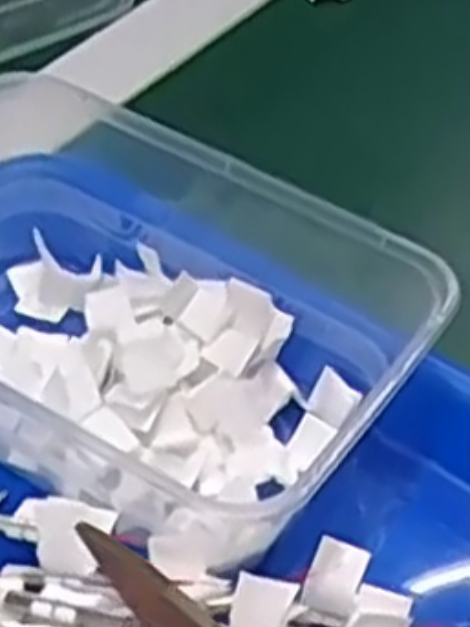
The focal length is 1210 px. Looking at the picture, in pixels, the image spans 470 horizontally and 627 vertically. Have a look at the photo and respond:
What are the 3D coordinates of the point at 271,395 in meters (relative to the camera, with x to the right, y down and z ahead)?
(0.011, 0.025, 0.361)

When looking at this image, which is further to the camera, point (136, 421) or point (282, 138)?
point (282, 138)

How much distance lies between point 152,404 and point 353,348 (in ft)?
0.211

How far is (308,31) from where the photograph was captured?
543mm

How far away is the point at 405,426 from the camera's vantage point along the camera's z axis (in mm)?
360

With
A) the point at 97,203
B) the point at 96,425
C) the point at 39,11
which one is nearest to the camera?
the point at 96,425

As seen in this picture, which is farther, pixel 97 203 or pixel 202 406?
pixel 97 203

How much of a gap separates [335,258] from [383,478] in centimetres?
6.9

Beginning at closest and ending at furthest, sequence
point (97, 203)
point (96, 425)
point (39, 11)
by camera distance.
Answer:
point (96, 425)
point (97, 203)
point (39, 11)

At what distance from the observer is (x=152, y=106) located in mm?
564

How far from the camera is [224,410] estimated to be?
13.91 inches

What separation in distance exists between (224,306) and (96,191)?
0.068m

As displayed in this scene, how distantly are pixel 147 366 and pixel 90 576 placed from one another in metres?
0.066

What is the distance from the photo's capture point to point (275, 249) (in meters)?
0.383

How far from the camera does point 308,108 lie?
0.548 m

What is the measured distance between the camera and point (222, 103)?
1.820 ft

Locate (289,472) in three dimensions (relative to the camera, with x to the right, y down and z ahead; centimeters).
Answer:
(1.6, 4.6, 35.0)

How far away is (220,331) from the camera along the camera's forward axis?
1.208ft

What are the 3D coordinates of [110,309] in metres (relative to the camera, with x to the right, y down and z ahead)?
(-0.037, -0.001, 0.364)

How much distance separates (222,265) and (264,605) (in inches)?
4.84

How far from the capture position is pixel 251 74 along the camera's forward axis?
21.61 inches

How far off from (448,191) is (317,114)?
7.0 centimetres
